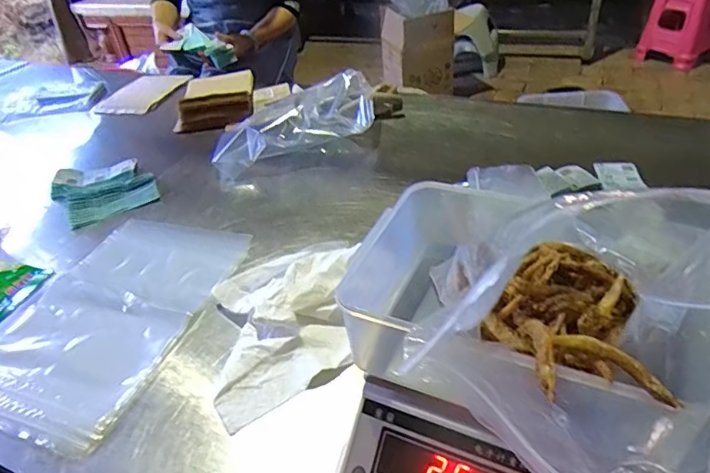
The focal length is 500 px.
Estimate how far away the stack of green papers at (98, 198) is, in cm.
95.8
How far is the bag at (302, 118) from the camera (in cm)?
100.2
